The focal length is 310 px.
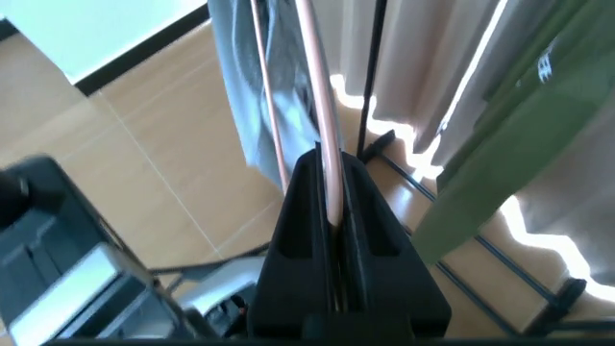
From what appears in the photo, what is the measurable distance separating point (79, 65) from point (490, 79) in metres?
1.651

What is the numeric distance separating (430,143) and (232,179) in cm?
74.5

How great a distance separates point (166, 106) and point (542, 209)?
4.797 ft

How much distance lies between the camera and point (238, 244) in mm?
1115

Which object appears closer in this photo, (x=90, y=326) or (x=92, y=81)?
(x=90, y=326)

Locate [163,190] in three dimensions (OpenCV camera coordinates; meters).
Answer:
(-0.567, 0.070, 1.249)

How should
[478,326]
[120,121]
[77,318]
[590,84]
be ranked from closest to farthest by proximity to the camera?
[590,84] → [77,318] → [478,326] → [120,121]

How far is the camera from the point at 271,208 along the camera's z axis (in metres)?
1.160

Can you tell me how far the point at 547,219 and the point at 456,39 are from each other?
0.568 meters

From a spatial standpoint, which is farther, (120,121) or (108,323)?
(120,121)

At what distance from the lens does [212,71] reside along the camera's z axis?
142.7cm

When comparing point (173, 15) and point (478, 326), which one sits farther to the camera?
point (173, 15)

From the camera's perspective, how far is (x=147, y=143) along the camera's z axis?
135.3cm

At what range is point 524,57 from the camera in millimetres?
566

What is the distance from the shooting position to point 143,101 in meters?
1.447

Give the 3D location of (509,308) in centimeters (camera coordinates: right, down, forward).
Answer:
(60.7, 40.0, 91.6)

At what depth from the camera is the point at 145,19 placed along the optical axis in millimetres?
1513

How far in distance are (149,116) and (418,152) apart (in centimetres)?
116.4

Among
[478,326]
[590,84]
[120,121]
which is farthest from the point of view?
[120,121]

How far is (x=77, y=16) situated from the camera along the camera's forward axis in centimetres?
129.9

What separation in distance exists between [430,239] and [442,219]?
0.096 meters

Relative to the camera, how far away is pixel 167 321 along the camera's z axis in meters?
0.371

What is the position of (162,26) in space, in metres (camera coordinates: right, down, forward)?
(-0.715, -0.737, 1.557)
